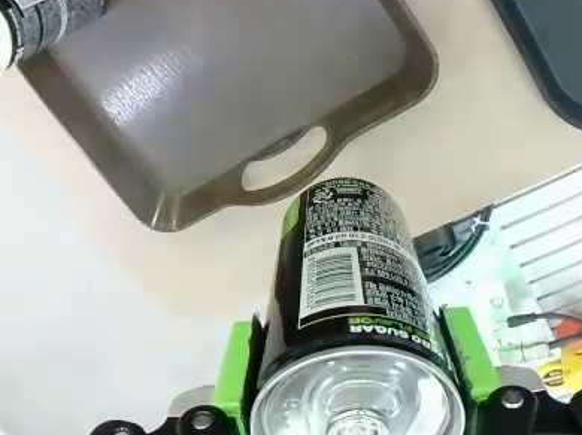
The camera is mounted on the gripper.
<question>Which is closer to the camera if you compare pixel <561, 189> and pixel <238, 113>?</question>
<answer>pixel <238, 113></answer>
<question>So how far away from us is pixel <144, 341> in this picture? I need it in mm. Just the number.</question>
<answer>2058</answer>
<question>i need the depth for pixel <288, 373>
I need it in mm. Just the number.</question>
<answer>110</answer>
<question>Which would the camera see as farther away: pixel <146, 54> or pixel <49, 332>?</question>
<answer>pixel <49, 332></answer>
<question>Estimate depth: pixel <521, 175>. I need it in mm. Just the number.</question>
<answer>378</answer>
<question>Estimate the real-world distance between pixel <238, 113> and pixel <146, 54>. I need it in mm. Just the number.</question>
<answer>85</answer>
